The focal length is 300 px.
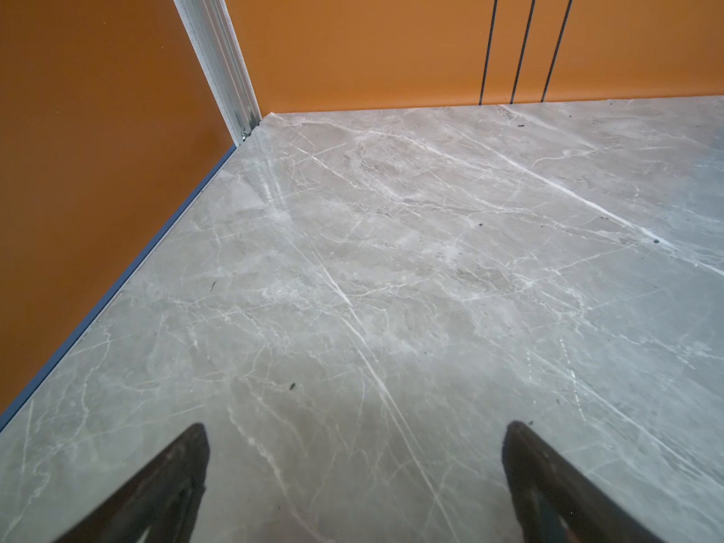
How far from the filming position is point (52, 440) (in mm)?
175

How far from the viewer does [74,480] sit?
16.0cm

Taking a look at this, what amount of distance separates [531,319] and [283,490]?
16.2 centimetres

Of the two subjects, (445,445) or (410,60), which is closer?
(445,445)

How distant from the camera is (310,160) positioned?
13.37 inches

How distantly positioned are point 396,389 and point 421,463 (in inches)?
1.38

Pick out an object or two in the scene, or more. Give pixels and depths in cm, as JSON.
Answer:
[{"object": "tabletop", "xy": [403, 235], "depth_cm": 24.6}]

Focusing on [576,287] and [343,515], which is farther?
[576,287]

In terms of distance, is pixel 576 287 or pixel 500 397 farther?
pixel 576 287

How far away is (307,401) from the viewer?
172mm

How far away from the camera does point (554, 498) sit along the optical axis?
74mm

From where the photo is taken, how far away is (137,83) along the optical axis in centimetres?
32.2

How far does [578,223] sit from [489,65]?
24.7 centimetres

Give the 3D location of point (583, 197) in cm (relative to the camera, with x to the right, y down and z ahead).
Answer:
(18.2, -5.7, 24.9)

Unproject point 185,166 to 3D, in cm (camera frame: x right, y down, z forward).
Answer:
(-22.8, -12.7, 39.1)

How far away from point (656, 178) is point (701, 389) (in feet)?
0.59

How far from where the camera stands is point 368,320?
0.658 feet

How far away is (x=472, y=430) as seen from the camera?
0.15 metres
